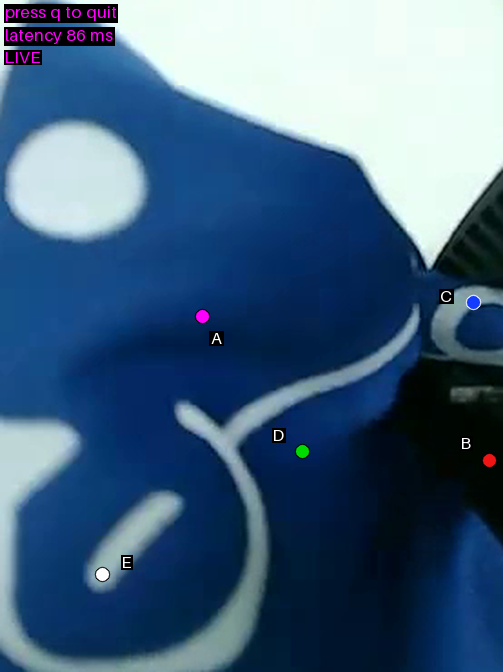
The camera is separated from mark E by 99 mm.
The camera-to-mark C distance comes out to 115 mm.
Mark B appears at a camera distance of 107 mm.
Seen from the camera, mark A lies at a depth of 101 mm.
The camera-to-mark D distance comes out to 113 mm.
